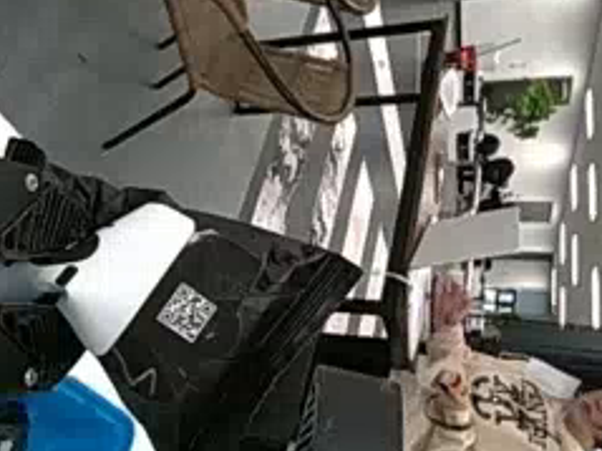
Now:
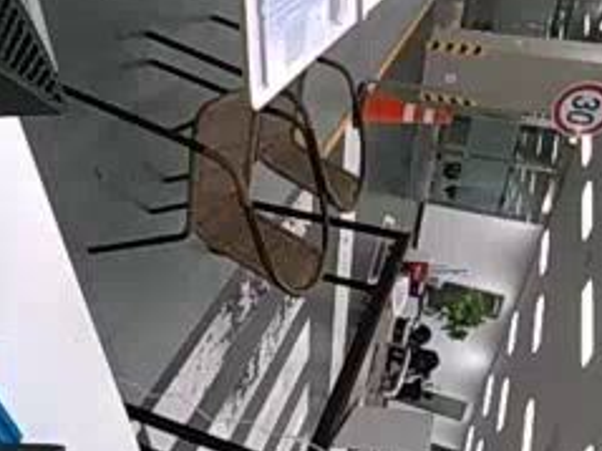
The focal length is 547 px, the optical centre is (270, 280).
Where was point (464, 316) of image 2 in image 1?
[531, 110]
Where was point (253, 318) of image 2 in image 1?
[303, 173]
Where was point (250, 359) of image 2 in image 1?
[313, 215]
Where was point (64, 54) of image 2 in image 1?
out of view
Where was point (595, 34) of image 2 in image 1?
out of view
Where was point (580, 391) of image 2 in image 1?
out of view
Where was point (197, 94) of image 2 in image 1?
out of view
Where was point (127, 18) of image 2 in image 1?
out of view
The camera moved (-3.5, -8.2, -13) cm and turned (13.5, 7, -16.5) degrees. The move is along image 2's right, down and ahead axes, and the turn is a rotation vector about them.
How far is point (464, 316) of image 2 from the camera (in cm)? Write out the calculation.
Same point in image 1: (531, 110)
Lens distortion: small
Without the rotation = (531, 110) rotated by (-13.5, -7, 16.5) degrees = (464, 312)
Disparity in y = 312 - 316 = -4 px, too small to triangulate
Depth by eye ≈ 957.2 cm
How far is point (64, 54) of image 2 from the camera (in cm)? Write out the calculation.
Same point in image 1: out of view, so can't triangulate
Depth by eye ≈ 153.4 cm
